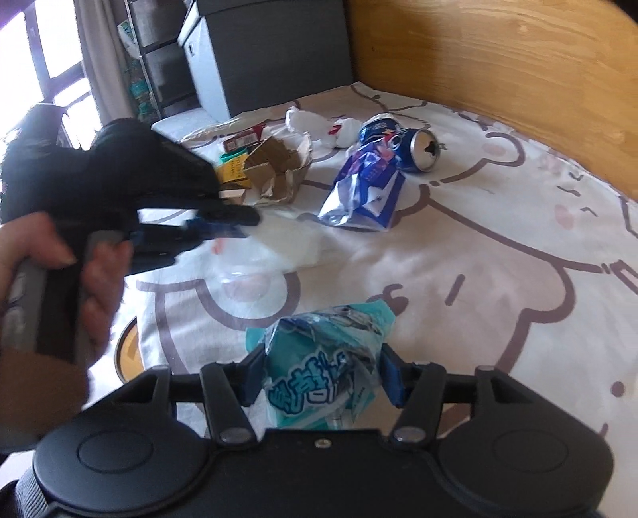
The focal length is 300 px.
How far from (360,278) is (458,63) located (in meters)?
0.484

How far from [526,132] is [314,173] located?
36.7 centimetres

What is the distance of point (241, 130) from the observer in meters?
0.583

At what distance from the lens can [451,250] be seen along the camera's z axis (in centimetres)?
24.6

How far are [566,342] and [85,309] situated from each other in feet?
0.986

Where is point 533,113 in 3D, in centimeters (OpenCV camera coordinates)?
(33.6, -26.4, 33.8)

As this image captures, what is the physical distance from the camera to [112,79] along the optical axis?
1.105 m

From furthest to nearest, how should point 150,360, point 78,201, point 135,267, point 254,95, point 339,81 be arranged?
point 339,81, point 254,95, point 150,360, point 135,267, point 78,201

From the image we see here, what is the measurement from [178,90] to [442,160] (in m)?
1.253

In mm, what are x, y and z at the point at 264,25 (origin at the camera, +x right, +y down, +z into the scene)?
(-138, -562, 475)

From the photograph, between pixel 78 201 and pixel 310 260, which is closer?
pixel 78 201

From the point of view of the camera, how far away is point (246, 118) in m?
0.589

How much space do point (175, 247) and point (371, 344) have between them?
0.146 m

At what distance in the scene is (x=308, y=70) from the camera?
59.8cm

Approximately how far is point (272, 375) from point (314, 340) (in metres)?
0.023

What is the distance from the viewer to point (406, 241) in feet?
0.856

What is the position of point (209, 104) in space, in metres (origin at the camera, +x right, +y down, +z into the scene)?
(-0.367, -0.547, 0.774)

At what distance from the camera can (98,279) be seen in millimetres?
110

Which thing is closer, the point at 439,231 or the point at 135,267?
the point at 135,267

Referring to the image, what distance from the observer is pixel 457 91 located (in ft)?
1.466

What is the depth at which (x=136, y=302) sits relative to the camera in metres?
0.258

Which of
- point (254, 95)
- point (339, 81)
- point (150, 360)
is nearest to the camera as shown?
point (150, 360)

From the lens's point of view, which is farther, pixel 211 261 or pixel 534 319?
pixel 211 261
